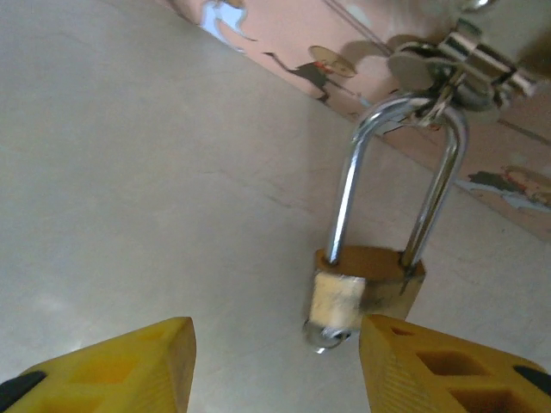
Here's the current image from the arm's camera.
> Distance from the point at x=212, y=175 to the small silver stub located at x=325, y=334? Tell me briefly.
Just about 65 mm.
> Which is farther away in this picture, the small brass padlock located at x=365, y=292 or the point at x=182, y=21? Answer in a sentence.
The point at x=182, y=21, it's more distant.
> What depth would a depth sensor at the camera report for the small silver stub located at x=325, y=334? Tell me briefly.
Approximately 108 mm.
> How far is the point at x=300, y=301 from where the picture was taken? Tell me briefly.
Looks like 119 mm.
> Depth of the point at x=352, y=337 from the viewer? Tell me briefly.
Roughly 120 mm from the viewpoint.
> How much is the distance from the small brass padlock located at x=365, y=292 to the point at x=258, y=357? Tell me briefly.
roughly 51 mm
